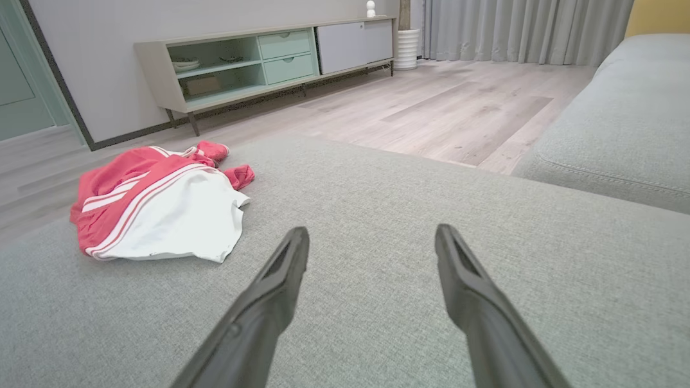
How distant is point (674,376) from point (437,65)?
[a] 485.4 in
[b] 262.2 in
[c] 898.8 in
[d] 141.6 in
[d]
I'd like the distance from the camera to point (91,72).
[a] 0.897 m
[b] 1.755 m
[b]
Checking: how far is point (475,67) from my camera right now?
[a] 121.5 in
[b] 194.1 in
[a]
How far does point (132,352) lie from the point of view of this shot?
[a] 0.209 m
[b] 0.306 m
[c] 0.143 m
[a]
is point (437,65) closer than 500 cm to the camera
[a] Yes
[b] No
[a]
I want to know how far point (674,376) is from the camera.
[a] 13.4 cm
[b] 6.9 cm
[a]
